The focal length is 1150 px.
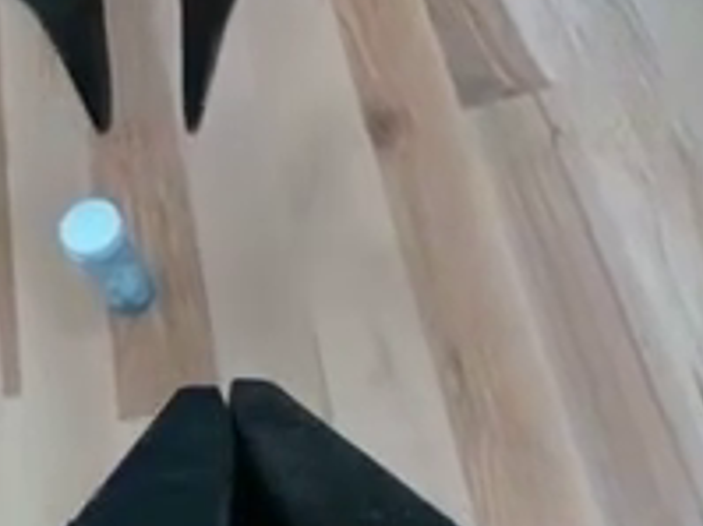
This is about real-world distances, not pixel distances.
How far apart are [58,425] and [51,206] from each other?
121 mm

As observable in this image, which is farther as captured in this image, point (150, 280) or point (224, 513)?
point (150, 280)

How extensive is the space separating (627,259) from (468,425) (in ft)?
0.32

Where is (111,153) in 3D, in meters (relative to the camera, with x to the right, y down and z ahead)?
(-0.123, -0.056, 0.576)

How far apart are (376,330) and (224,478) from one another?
42.4cm

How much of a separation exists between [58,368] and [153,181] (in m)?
0.11

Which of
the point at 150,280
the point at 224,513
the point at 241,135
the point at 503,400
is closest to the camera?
the point at 224,513

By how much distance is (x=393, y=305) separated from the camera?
0.51 meters

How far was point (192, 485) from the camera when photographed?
82 mm

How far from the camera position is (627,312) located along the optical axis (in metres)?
0.50

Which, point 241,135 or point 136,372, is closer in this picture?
point 136,372

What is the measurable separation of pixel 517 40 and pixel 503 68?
1.8cm

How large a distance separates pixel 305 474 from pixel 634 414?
407 millimetres

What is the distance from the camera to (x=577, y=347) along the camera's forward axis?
19.34 inches

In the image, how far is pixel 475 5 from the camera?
589 millimetres

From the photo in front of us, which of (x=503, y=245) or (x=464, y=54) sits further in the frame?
(x=464, y=54)

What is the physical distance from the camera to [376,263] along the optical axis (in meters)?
0.52

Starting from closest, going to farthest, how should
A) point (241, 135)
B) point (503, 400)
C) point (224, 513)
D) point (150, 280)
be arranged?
point (224, 513)
point (503, 400)
point (150, 280)
point (241, 135)

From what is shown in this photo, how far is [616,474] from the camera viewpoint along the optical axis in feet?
1.52

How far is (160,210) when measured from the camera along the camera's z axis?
0.55 meters

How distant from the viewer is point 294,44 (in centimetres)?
59.3

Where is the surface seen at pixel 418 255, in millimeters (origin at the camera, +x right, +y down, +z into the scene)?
(26, -3, 523)

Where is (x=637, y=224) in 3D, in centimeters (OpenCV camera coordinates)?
(11.5, -1.6, 51.7)
